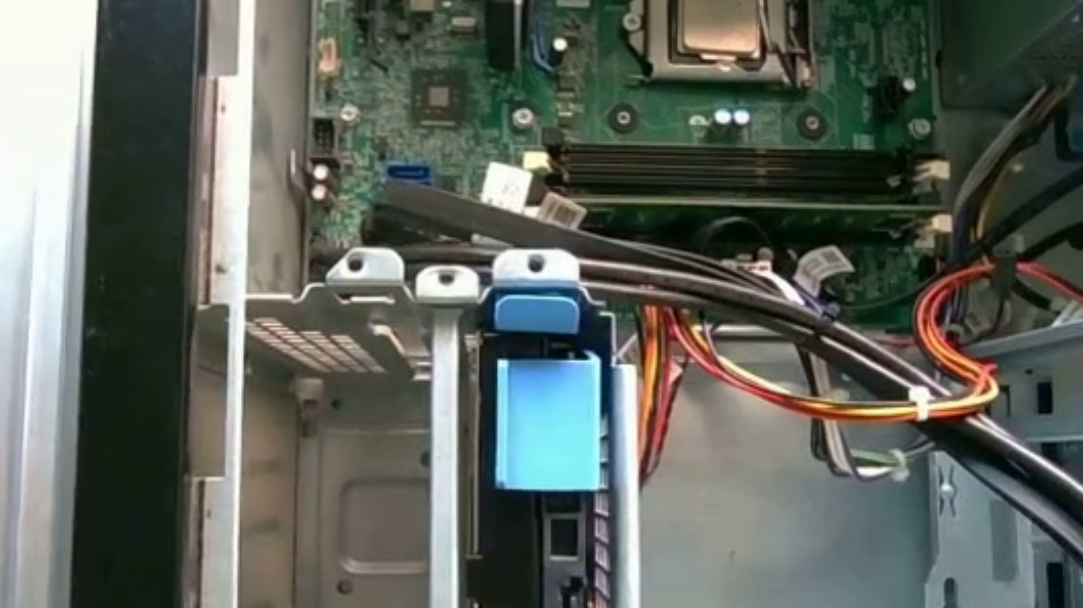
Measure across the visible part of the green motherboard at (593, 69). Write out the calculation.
Real span: about 24.2 cm
Opposite edges: (318, 69), (932, 69)
Span in the image = 932 - 318 = 614 px
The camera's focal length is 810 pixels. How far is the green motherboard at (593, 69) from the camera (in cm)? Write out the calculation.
Distance from the camera = focal length * real span / span in the image = 810 * 24.2 / 614 = 31.9 cm
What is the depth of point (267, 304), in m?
0.165
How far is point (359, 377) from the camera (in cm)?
31.2
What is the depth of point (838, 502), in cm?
32.2
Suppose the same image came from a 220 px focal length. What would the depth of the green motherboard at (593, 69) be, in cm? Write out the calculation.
Distance from the camera = focal length * real span / span in the image = 220 * 24.2 / 614 = 8.7 cm
